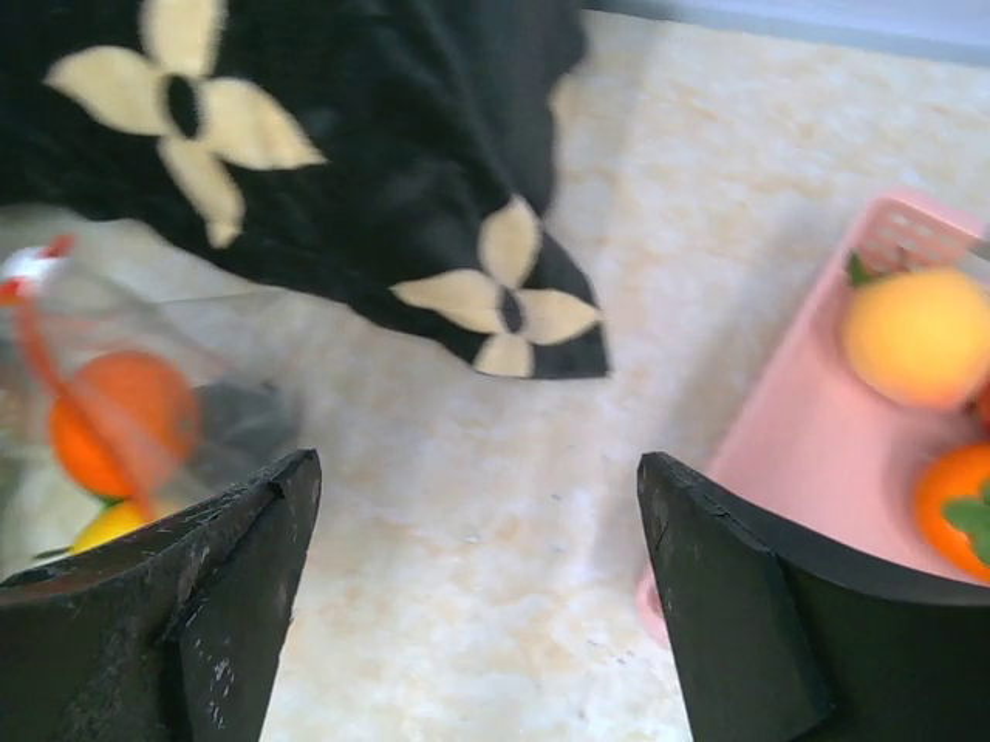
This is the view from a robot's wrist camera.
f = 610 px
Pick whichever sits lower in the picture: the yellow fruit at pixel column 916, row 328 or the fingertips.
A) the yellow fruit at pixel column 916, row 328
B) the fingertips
B
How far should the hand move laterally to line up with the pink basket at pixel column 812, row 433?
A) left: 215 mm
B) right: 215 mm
B
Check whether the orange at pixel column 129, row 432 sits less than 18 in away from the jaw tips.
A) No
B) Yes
B
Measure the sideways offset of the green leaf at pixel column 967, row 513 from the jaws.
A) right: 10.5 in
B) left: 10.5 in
A
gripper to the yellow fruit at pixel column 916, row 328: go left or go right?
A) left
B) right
B
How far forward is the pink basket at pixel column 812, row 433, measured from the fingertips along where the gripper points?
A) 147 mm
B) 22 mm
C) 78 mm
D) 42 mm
A
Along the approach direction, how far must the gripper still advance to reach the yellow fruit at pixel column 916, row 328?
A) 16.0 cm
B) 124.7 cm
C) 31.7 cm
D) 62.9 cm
A
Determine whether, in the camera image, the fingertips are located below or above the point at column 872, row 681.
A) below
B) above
B
